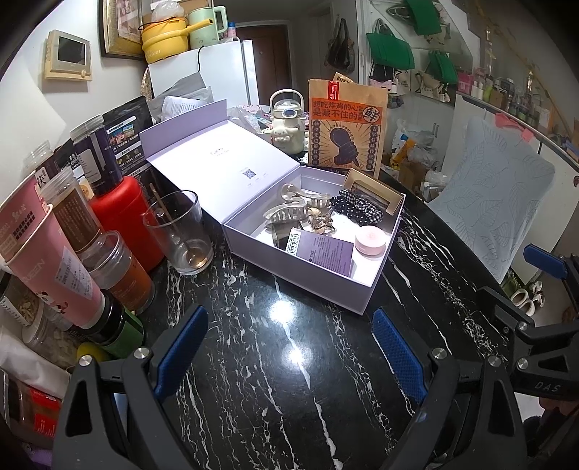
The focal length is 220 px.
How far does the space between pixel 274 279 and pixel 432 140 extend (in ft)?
7.594

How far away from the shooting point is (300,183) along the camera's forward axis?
1.520 ft

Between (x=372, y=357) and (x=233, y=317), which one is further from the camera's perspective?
(x=233, y=317)

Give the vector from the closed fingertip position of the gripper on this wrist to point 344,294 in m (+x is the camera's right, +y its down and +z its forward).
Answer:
(0.066, 0.025, 0.122)

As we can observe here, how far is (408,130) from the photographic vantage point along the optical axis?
174.0 cm

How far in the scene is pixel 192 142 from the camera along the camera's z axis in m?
0.384

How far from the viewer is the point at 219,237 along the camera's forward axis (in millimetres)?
387

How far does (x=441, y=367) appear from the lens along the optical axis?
0.054m

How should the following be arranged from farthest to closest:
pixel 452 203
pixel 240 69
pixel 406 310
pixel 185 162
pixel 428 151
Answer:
pixel 428 151, pixel 240 69, pixel 452 203, pixel 185 162, pixel 406 310

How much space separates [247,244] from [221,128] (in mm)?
302

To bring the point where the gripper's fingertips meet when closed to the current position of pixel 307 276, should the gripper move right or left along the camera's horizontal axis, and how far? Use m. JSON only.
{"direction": "right", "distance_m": 0.023}

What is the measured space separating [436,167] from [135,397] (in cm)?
213.1

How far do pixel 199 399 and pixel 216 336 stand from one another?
0.085 m

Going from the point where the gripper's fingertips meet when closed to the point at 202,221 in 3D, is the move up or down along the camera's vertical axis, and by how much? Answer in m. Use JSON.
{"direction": "up", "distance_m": 0.069}

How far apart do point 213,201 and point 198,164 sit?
93mm

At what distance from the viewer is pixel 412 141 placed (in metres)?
1.698

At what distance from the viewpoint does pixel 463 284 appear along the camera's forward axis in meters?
0.269

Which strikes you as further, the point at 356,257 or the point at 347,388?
the point at 356,257

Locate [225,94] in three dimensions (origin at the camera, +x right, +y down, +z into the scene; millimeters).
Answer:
(-304, -719, 856)

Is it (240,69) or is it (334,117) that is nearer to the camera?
(334,117)

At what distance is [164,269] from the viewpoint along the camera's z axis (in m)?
0.335

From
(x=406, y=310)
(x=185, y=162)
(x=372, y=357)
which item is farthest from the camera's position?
(x=185, y=162)

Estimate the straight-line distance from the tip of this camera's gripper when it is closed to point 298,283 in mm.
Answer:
165

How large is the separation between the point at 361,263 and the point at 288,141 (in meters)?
0.415

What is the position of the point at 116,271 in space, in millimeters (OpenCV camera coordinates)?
(-222, 35, 223)

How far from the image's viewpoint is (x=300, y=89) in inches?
116.80

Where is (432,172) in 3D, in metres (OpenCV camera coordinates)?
(1.113, -0.555, 1.394)
